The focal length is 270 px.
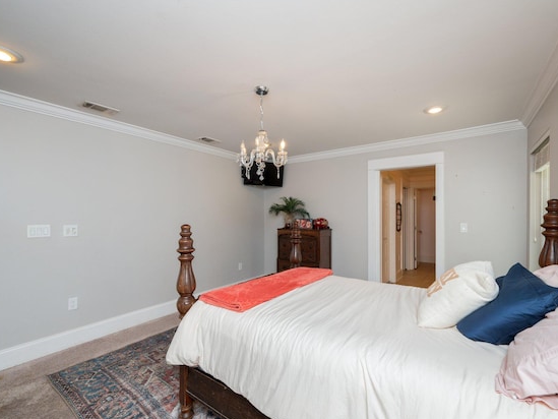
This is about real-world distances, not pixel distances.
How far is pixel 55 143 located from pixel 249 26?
2425mm

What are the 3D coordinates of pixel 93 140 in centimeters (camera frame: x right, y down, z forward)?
(-206, -76, 304)

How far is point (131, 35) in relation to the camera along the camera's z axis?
1.66 meters

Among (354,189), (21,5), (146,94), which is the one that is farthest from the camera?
(354,189)

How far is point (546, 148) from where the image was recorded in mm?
2555

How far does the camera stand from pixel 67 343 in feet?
9.24

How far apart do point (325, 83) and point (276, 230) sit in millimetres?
3278

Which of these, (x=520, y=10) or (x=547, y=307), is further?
(x=520, y=10)

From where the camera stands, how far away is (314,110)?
2.81m

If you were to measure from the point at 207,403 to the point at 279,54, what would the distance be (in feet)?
7.51

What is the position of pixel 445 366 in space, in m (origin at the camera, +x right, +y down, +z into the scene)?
(0.64, 0.61, 1.06)

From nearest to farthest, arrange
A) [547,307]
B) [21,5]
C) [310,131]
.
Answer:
[547,307], [21,5], [310,131]

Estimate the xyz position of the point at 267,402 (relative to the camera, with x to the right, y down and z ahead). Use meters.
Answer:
(-0.05, 0.96, 1.37)

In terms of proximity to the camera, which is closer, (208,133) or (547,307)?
(547,307)

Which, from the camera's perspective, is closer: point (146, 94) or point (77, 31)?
point (77, 31)

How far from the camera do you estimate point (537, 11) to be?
4.81 feet

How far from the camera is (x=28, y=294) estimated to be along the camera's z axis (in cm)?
260

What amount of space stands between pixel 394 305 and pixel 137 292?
9.95ft

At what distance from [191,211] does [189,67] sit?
238 centimetres

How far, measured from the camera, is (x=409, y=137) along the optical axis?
151 inches

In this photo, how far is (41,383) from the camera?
87.0 inches

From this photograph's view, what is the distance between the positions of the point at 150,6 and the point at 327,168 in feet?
11.8

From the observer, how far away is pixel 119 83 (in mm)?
2263
